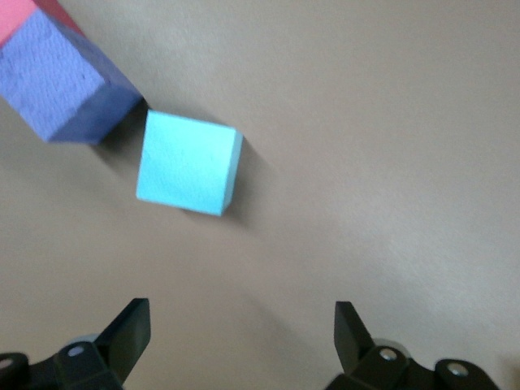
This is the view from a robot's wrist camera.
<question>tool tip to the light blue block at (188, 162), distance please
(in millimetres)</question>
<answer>105</answer>
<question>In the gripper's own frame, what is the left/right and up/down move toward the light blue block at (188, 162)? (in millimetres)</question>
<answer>left 39 / up 82</answer>
